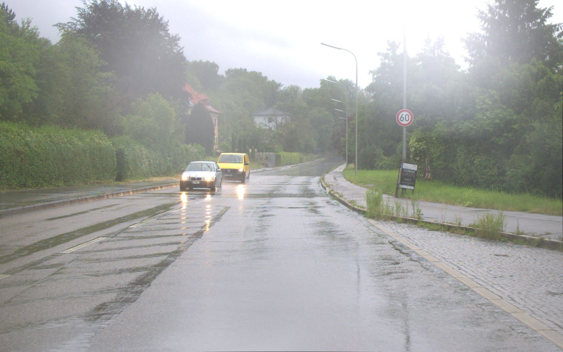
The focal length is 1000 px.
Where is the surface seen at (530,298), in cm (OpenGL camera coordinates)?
(271, -135, -1086)

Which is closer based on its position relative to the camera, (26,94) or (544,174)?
(544,174)

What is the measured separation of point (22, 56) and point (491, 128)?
20.1 m

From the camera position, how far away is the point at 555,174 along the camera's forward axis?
31.3 m

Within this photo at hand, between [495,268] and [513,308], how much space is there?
3.83 m

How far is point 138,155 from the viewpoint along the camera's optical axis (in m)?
56.4

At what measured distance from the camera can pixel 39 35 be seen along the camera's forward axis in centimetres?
4956

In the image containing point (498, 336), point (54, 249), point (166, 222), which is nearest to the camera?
point (498, 336)

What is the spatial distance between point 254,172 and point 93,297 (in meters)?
52.7

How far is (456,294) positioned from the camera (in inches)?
433

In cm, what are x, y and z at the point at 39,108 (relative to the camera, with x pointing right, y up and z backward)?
(-1199, 318, -5022)

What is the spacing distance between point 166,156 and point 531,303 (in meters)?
57.2

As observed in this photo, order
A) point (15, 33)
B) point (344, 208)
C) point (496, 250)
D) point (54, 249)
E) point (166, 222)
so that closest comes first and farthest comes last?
point (54, 249)
point (496, 250)
point (166, 222)
point (344, 208)
point (15, 33)

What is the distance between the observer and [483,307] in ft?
33.5

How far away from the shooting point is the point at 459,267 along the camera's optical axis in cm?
1388

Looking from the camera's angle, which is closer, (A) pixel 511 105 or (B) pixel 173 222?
(B) pixel 173 222

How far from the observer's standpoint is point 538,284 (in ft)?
39.8

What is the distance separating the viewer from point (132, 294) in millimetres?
10790

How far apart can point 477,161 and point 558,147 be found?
8.26m

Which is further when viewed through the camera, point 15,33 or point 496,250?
point 15,33

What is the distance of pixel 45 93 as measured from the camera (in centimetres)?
4160

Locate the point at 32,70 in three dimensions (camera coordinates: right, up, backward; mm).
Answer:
(-10170, 4168, -41357)

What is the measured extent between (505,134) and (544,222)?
50.1 feet
